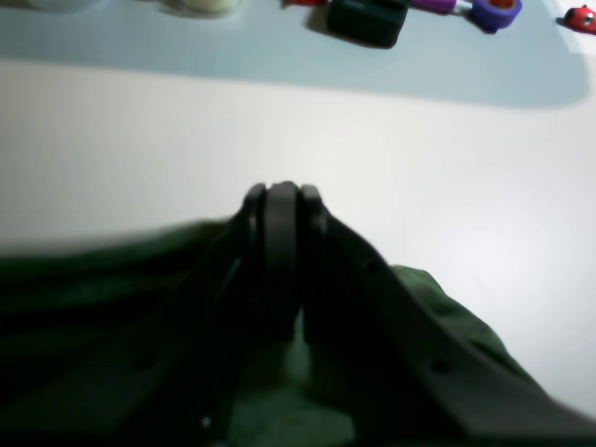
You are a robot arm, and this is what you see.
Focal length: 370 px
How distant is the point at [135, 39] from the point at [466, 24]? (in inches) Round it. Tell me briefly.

The distance separating the point at [466, 24] and the point at [135, 39] is roughly 13 in.

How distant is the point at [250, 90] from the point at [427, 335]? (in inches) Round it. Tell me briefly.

The distance separating the point at [427, 335] and the point at [250, 90] is roughly 11 in.

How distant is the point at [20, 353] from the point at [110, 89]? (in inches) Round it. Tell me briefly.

The distance separating the point at [110, 89] and the point at [20, 353] is roughly 8 in.

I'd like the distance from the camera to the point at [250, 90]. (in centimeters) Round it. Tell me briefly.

In camera coordinates, the point at [250, 90] has a depth of 30 cm.

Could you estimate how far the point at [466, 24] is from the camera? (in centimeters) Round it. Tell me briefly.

The point at [466, 24] appears at a camera distance of 38 cm.

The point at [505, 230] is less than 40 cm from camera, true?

Yes.

